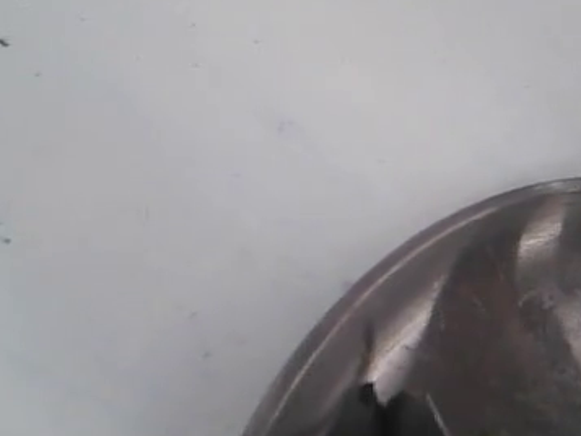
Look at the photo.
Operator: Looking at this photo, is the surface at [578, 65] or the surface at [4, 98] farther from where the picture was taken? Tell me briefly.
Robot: My answer is the surface at [578, 65].
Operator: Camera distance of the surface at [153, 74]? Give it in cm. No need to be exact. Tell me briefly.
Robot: 19 cm.
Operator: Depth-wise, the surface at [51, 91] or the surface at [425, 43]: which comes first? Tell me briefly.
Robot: Going with the surface at [51, 91].
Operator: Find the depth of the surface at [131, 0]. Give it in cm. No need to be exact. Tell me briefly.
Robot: I'd estimate 20 cm.
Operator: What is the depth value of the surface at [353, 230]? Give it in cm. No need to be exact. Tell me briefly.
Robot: It's 19 cm away.
